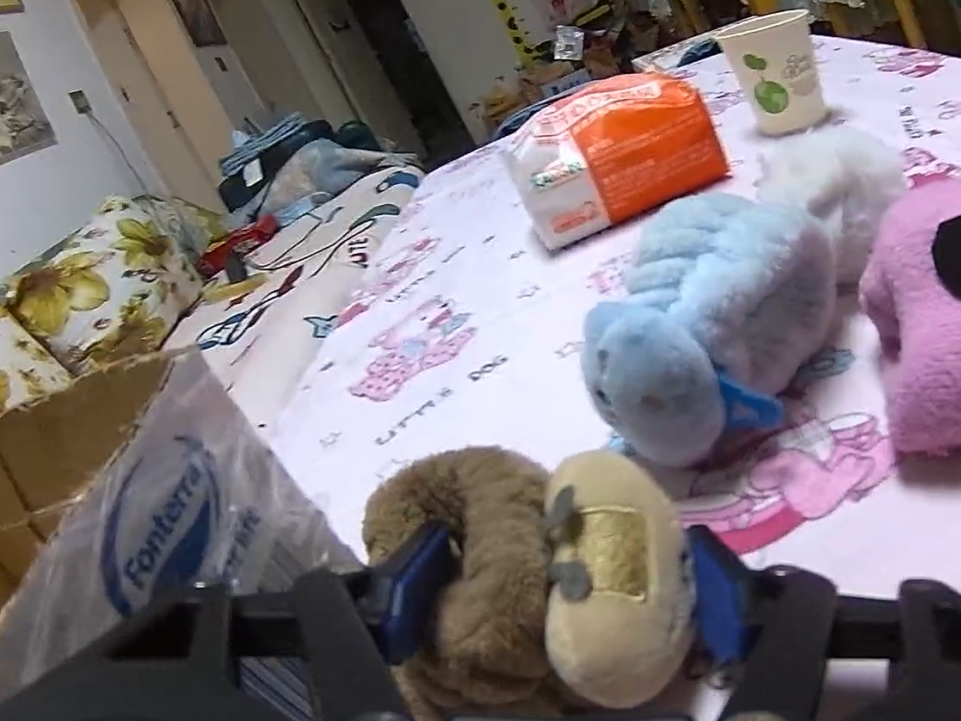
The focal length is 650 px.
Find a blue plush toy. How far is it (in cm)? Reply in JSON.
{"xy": [727, 310], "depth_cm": 15.3}
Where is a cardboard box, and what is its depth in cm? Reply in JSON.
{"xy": [134, 484], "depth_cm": 9.9}
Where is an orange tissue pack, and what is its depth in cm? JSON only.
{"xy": [622, 146], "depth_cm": 33.0}
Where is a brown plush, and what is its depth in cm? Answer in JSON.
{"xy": [483, 659], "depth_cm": 10.4}
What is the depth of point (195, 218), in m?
1.57
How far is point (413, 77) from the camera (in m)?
4.07
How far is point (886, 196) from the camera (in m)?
0.19
